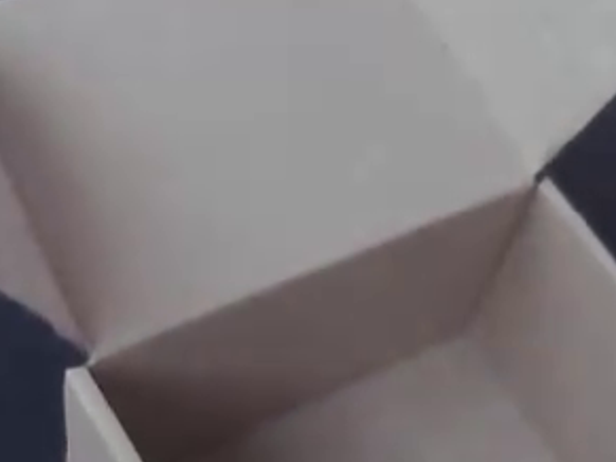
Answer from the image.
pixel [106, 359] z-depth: 31.6 centimeters
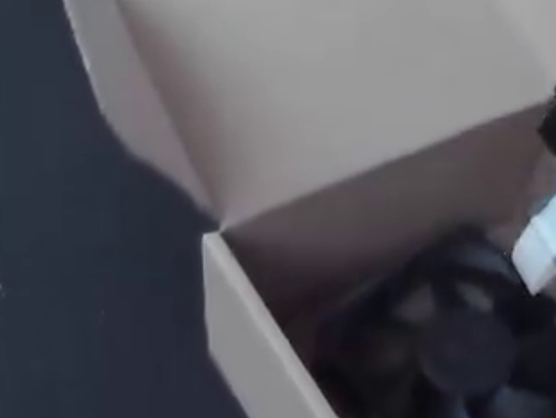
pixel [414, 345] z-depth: 41.7 centimeters
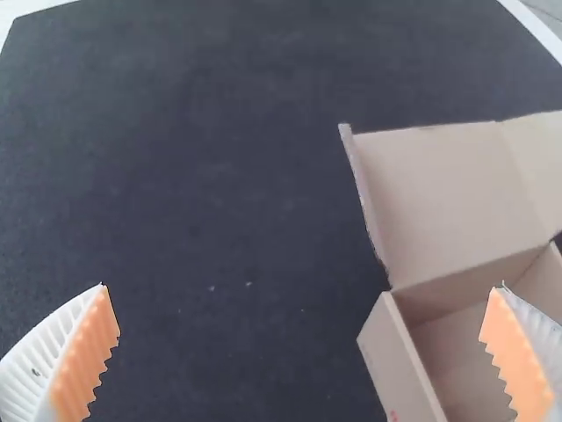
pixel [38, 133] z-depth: 49.6 centimeters
